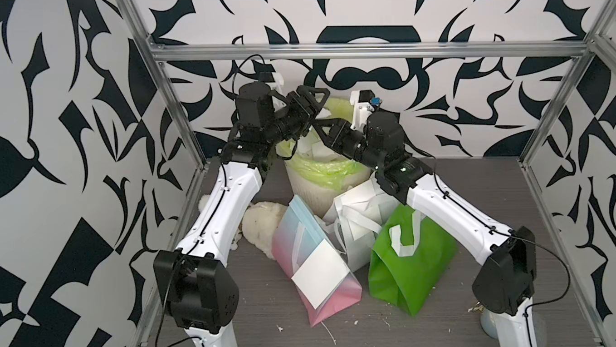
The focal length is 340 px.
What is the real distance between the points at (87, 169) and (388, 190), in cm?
65.2
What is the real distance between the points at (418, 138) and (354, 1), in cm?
51.7
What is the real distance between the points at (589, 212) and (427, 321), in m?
0.56
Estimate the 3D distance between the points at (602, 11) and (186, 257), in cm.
112.2
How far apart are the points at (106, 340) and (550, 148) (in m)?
1.39
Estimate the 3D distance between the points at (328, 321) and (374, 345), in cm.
12.5
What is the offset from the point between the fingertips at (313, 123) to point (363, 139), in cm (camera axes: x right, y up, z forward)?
10.8, -4.8, -7.6
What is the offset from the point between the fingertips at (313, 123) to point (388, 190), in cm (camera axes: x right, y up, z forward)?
15.5, -15.4, -12.7
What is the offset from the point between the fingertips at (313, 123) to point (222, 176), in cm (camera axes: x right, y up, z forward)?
-12.8, -13.0, -20.8
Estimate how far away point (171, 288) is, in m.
0.48
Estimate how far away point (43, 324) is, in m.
0.62
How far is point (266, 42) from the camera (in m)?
0.96
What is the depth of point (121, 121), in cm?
86.4
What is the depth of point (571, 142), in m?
1.05
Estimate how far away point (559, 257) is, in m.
1.04
